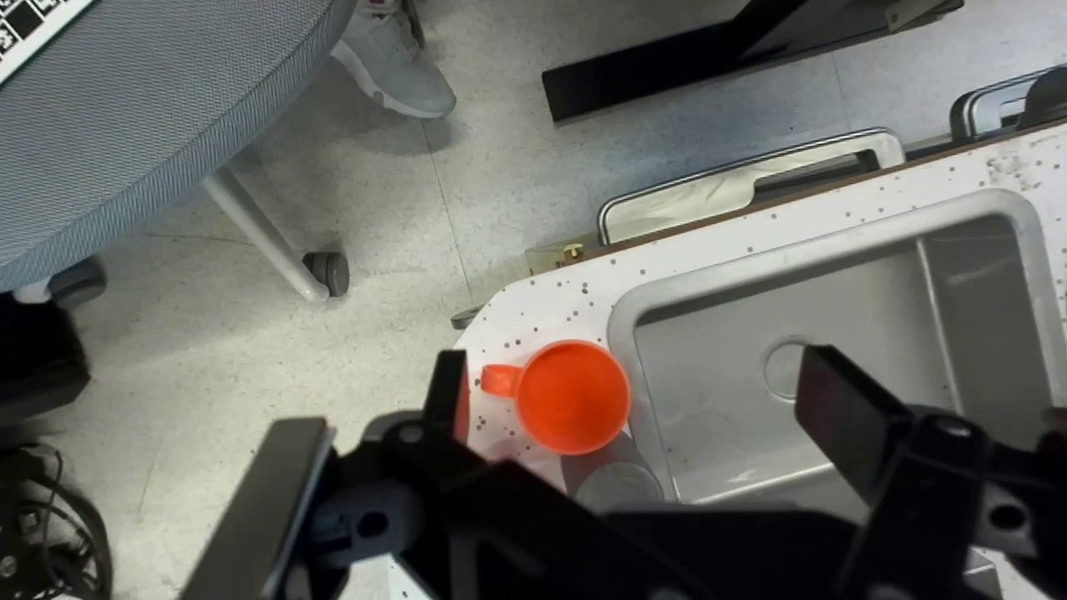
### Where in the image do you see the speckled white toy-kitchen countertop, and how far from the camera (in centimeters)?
<543, 311>, 34.1 centimetres

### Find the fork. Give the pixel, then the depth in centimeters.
I don't see the fork anywhere in the frame.

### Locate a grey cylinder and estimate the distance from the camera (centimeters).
<618, 484>, 27.6 centimetres

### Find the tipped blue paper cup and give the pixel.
No tipped blue paper cup in view, so I can't say.

